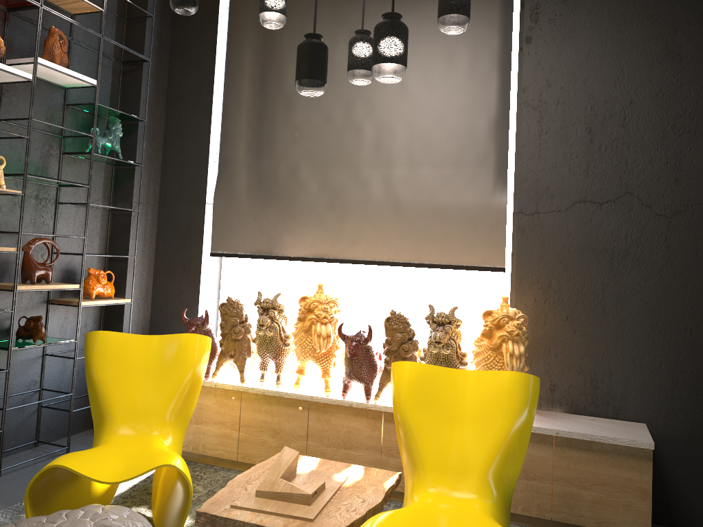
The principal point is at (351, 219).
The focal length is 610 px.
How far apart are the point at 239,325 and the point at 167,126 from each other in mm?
1925

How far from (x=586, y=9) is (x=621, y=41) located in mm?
283

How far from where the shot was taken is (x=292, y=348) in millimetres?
3747

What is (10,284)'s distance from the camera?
3622 mm

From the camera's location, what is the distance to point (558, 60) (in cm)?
362

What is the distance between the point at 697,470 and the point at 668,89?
81.1 inches

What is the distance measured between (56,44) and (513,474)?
3.52 meters

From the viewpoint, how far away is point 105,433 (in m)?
3.01

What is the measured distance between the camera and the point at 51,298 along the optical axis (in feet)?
13.3

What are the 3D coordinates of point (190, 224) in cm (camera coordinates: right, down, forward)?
(-124, 4, 467)

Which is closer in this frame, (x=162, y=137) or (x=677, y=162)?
(x=677, y=162)

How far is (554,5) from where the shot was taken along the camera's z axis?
3.65m

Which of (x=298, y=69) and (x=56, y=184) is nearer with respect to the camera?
(x=298, y=69)

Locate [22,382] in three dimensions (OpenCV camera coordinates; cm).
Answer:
(-210, 104, 387)

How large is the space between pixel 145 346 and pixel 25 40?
2126mm

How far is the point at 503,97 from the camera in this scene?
12.9 feet

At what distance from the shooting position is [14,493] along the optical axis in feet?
10.6

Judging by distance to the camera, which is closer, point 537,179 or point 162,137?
point 537,179

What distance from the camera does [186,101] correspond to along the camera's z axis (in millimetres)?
4783

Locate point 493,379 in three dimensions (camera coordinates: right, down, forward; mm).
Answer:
(606, 682, 2594)

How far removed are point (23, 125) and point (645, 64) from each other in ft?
12.3

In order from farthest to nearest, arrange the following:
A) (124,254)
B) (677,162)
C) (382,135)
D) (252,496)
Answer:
(124,254) > (382,135) > (677,162) > (252,496)

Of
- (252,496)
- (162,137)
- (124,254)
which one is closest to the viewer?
(252,496)
